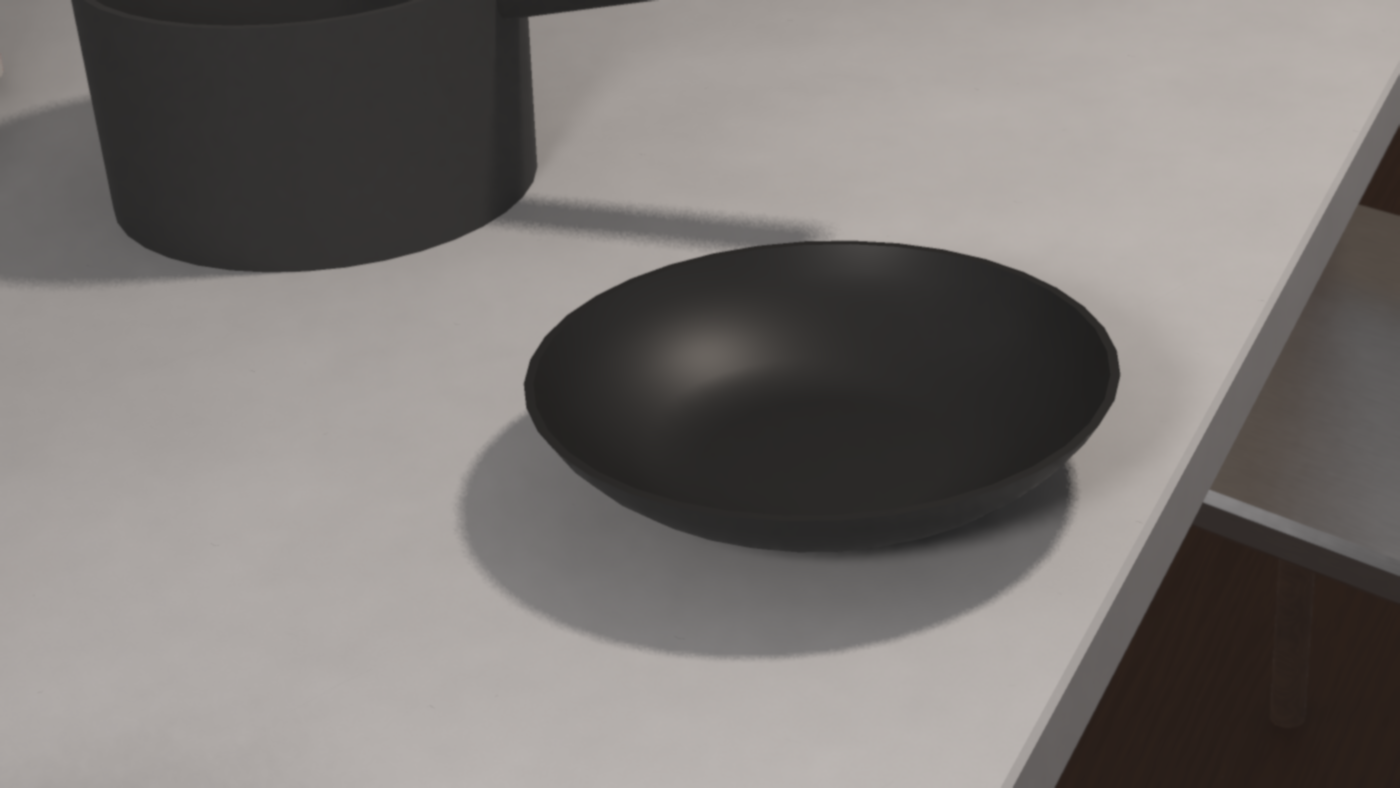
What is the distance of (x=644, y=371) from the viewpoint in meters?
0.856

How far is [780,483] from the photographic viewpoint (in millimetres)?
812

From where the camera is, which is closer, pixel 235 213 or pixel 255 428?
pixel 255 428

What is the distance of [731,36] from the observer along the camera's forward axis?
1.159m

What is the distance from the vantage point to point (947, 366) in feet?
2.818

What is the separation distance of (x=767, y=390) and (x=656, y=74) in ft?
0.967

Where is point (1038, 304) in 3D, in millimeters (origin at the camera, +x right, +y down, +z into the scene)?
(107, -28, 848)

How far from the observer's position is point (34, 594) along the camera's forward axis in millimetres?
787

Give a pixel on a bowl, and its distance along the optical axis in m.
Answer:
(822, 392), 0.862 m

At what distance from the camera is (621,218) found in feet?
3.276

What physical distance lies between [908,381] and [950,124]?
227 millimetres

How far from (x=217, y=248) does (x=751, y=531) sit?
315mm

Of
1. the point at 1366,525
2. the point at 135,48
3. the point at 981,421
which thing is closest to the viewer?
the point at 981,421

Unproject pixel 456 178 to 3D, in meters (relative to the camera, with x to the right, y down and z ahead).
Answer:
(-0.089, -0.079, 0.980)

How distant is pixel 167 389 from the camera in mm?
897

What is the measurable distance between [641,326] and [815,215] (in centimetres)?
14.9

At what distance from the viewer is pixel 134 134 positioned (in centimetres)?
96.9

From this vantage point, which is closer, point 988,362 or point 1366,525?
point 988,362
